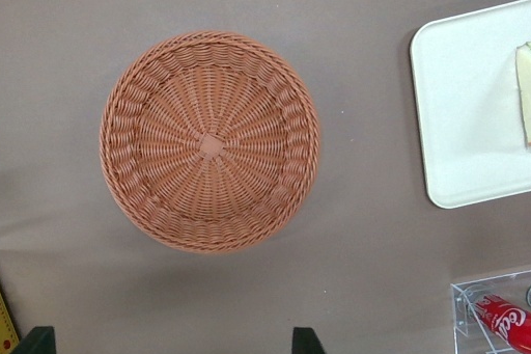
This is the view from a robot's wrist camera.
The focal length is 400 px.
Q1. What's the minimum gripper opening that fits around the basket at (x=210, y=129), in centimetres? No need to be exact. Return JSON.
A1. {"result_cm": 29}

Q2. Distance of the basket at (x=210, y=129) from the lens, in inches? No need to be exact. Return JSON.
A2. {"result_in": 22}

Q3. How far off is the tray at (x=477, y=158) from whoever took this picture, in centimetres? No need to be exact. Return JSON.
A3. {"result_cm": 58}

